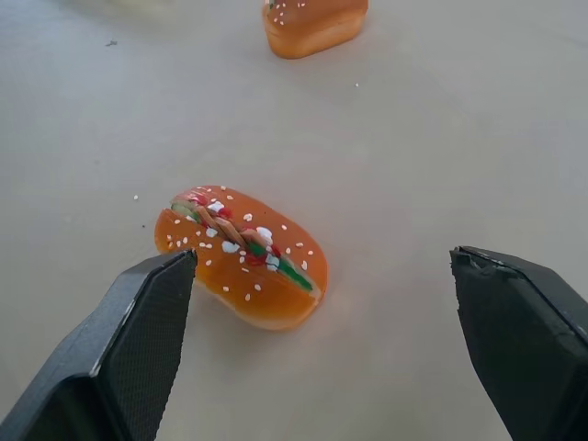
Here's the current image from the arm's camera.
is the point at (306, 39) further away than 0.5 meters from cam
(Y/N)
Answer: N.
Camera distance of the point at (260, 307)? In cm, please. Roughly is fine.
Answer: 14 centimeters.
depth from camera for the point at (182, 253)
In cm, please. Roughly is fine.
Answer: 10 centimeters.
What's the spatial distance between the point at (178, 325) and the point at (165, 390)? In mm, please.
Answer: 15 millimeters.
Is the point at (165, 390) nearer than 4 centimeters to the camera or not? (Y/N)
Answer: N.
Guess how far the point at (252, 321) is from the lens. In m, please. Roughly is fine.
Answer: 0.15 meters.
